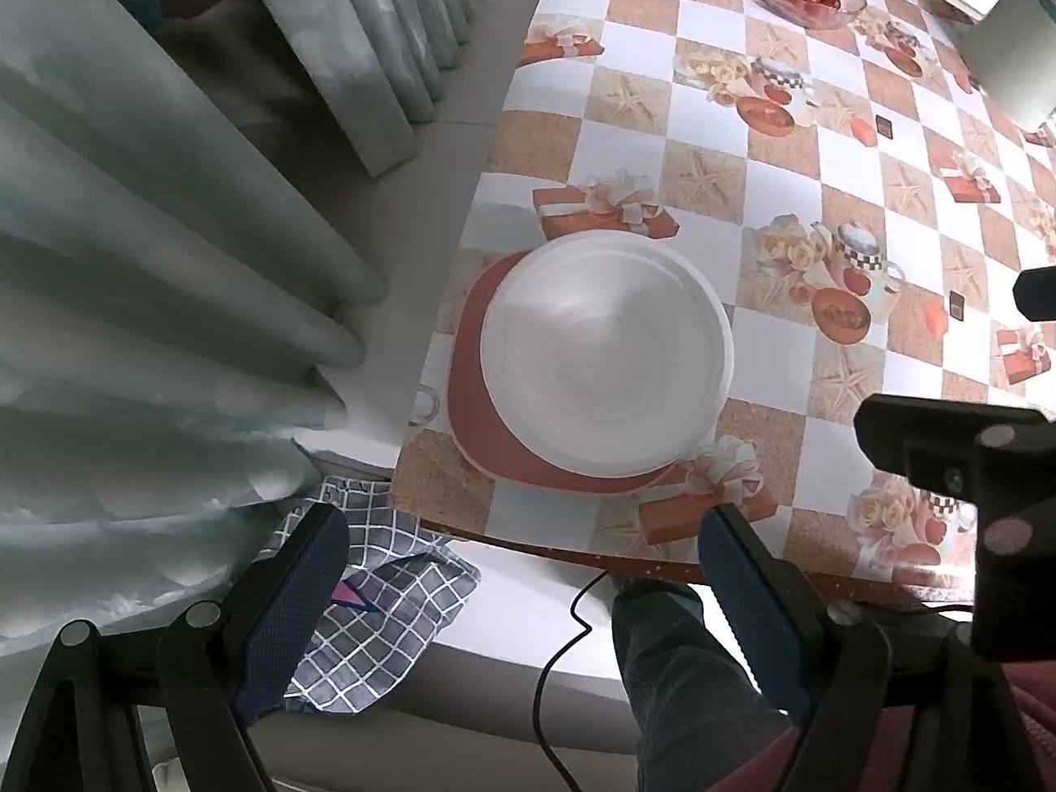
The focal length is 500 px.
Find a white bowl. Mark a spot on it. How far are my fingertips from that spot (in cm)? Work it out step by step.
Where the fingertips would meet: at (522, 502), depth ≈ 13.1 cm
White bowl: at (605, 337), depth ≈ 26.9 cm
Ahead = object depth − fingertip depth = 26.9 − 13.1 = 13.8 cm
Right of the fingertips ≈ 4.4 cm
Down from the fingertips ≈ -5.4 cm
Distance = √(ahead² + right² + down²) = √(13.8² + 4.4² + (-5.4)²) = 15.5 cm
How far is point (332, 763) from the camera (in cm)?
45.5
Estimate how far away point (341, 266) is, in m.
0.735
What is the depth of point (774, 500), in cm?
29.6
